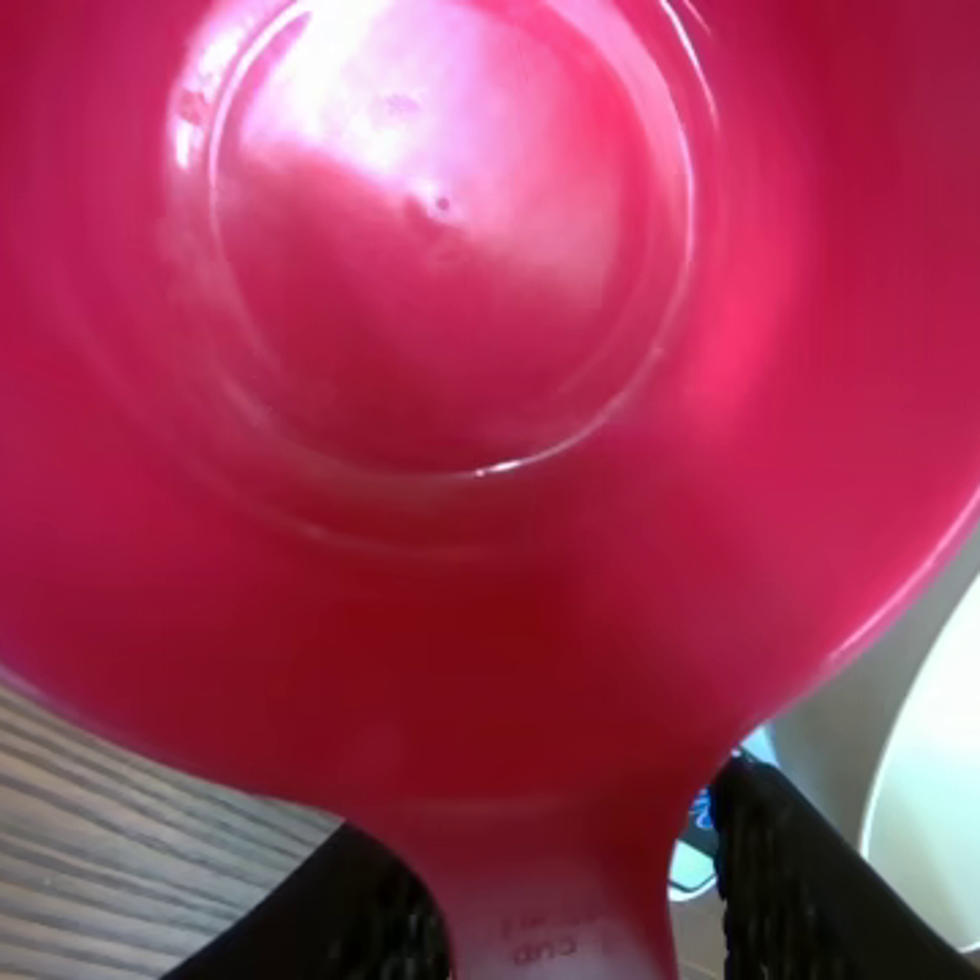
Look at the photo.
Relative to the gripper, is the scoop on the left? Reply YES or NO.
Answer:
YES
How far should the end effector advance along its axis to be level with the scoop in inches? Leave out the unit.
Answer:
1.1
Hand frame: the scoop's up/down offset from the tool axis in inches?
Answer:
1.6 up
